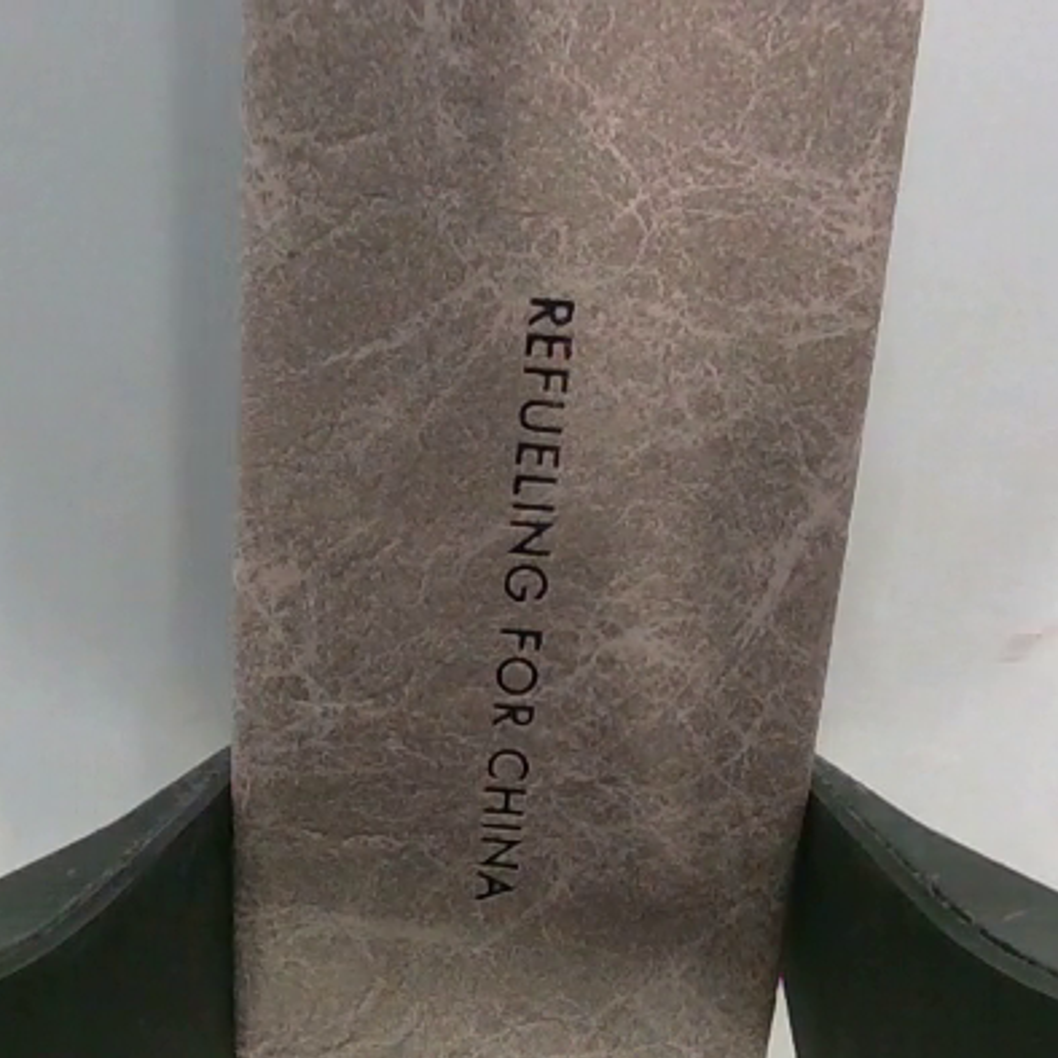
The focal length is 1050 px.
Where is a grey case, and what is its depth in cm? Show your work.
Pixel: (567, 240)
Edge pixels: (239, 600), (830, 612)
Size in the image = sqrt((830 - 239)^2 + (612 - 600)^2) = 591 px
True size: about 6.4 cm
Depth = focal length * true size / size in the image = 1050 * 6.4 / 591 = 11.4 cm
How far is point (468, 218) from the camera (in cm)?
10.5
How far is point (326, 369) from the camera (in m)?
0.11
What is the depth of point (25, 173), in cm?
14.0
